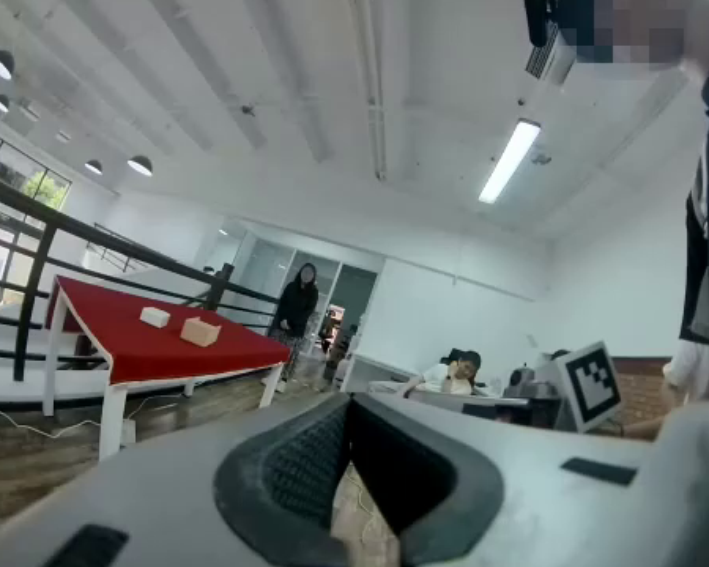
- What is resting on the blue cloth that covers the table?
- The cloth on the table is red, not blue, and two small boxes are resting on it.
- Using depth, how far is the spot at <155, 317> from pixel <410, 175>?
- ~379 cm
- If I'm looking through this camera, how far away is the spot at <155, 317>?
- ~83 cm
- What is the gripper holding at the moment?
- The gripper isn't holding anything.
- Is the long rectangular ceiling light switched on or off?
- The long rectangular ceiling light is switched on.
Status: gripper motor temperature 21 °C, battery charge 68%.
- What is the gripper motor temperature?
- 21 °C
